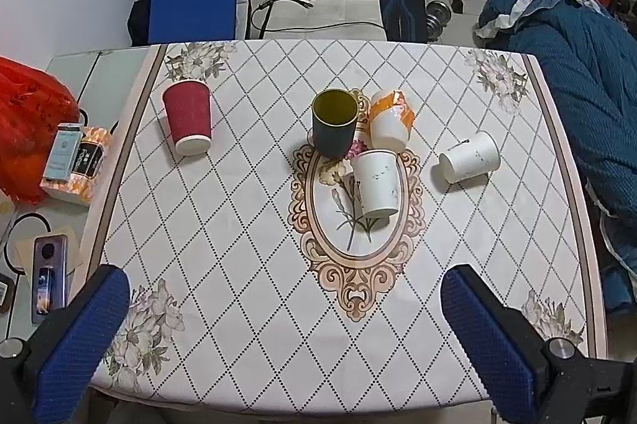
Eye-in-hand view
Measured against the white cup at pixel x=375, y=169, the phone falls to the left in the image.
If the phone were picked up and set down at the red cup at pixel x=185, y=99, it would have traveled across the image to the right.
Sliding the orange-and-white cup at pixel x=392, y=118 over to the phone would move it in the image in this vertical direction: down.
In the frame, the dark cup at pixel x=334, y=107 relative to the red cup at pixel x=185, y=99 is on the right.
